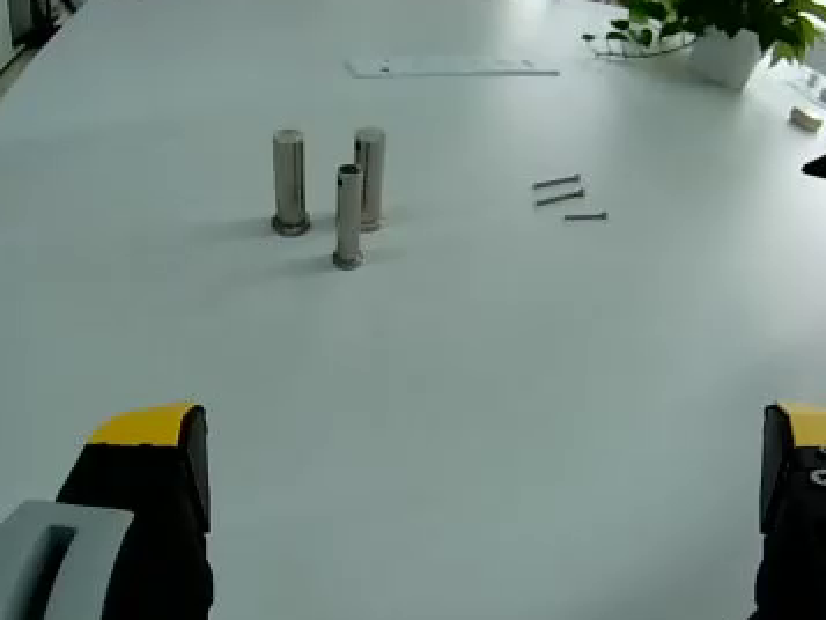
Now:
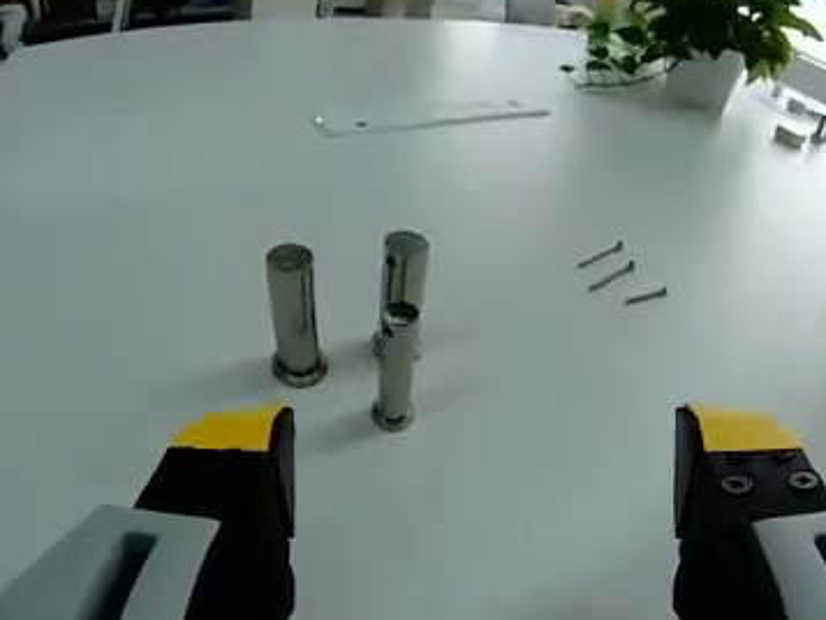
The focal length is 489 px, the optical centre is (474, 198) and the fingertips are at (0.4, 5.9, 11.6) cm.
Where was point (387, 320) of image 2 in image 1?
[341, 176]
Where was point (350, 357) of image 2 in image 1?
[328, 221]
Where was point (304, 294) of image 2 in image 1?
[296, 169]
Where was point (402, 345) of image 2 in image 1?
[350, 197]
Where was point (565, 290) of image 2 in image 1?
[516, 201]
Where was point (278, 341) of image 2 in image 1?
[277, 205]
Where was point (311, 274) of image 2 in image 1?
[302, 153]
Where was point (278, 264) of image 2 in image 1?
[277, 141]
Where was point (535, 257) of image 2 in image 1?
[501, 176]
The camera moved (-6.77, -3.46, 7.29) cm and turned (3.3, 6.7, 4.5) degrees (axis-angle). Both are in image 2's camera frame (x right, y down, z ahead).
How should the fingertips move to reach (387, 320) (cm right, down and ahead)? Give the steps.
In image 1: (341, 176)
Lens distortion: small
With the camera's turn undone = (341, 176) rotated by (-3.3, -6.7, -4.5) degrees = (277, 217)
Parallax in x = 277 - 387 = -110 px
Pixels from centre = 277 - 474 = -197 px
Depth = (focal length * move right - pixels from centre * move ahead) / parallax = (489 * (-6.77) - (-197) * 7.29) / (-110) = (-3310.53 - (-1436.13)) / (-110) = -1874.4 / (-110) = 17.0 cm
Right of the camera: about -3.1 cm
Down from the camera: about 4.4 cm
Offset = (right, down, depth) - fingertips = (-3.1, 4.4, 17.0) - (0.4, 5.9, 11.6) = (-3.5, -1.5, 5.4) cm
If I closed now, would that point be between the fingertips? no
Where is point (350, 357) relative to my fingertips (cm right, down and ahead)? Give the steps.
In image 1: (328, 221)
Lens distortion: too large to triangulate
Depth: about 22.2 cm
Right of the camera: about -6.0 cm
Down from the camera: about 7.7 cm
Offset = (right, down, depth) - fingertips = (-6.0, 7.7, 22.2) - (0.4, 5.9, 11.6) = (-6.4, 1.8, 10.6) cm
If I closed now, would that point be between the fingertips? no
